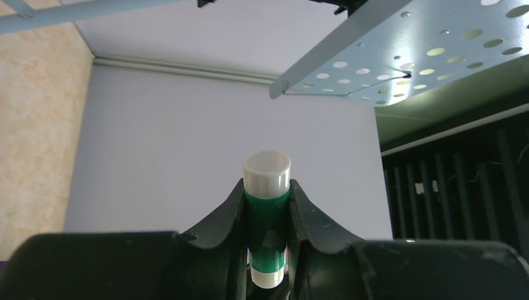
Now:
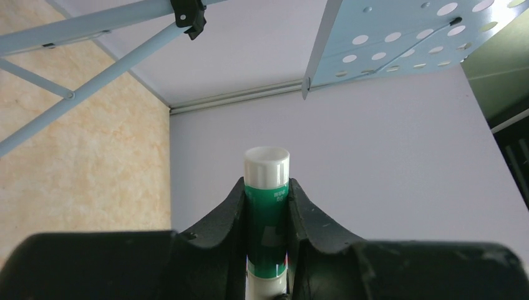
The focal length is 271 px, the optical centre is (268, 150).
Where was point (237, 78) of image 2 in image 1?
[185, 50]
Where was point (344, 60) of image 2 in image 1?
[317, 76]
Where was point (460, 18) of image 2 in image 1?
[410, 75]
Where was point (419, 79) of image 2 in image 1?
[343, 105]
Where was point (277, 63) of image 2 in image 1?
[231, 49]
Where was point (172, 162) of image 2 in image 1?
[82, 118]
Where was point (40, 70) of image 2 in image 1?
out of view
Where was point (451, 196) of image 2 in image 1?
[345, 207]
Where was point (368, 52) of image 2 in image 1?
[339, 76]
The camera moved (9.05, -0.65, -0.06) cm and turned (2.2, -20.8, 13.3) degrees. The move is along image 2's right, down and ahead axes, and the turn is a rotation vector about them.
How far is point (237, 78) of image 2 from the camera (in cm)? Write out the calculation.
Same point in image 1: (185, 50)
Lens distortion: small
Corrected for the turn = (185, 50) rotated by (-2.2, 20.8, -13.3) degrees = (267, 76)
Parallax in x = 267 − 237 = 30 px
Pixels from centre = 267 − 268 = -1 px
Depth = (focal length × move right − pixels from centre × move ahead) / parallax = (271 × 9.05 − (-1) × (-0.06)) / 30 = (2452.55 − 0.06) / 30 = 2452.49 / 30 = 81.7 cm
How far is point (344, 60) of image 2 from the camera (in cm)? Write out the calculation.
Same point in image 1: (317, 76)
Lens distortion: small
Corrected for the turn = (317, 76) rotated by (-2.2, 20.8, -13.3) degrees = (408, 55)
Parallax in x = 408 − 344 = 64 px
Pixels from centre = 408 − 268 = 140 px
Depth = (focal length × move right − pixels from centre × move ahead) / parallax = (271 × 9.05 − 140 × (-0.06)) / 64 = (2452.55 − (-8.4)) / 64 = 2460.95 / 64 = 38.5 cm
